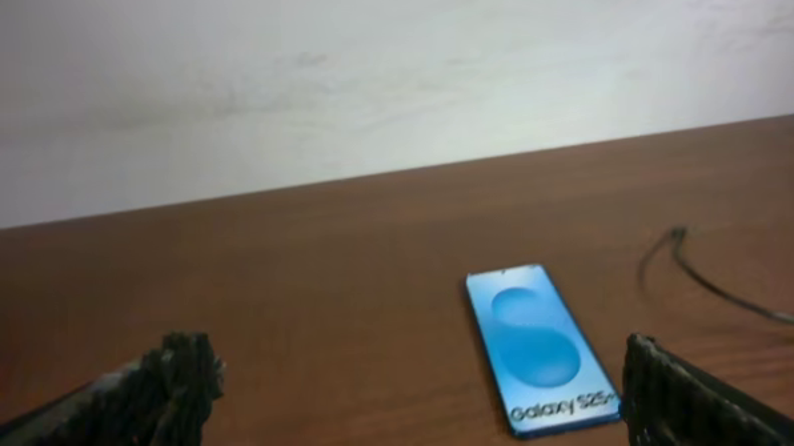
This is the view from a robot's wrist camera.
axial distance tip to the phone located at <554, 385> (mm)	143
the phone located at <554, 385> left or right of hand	right
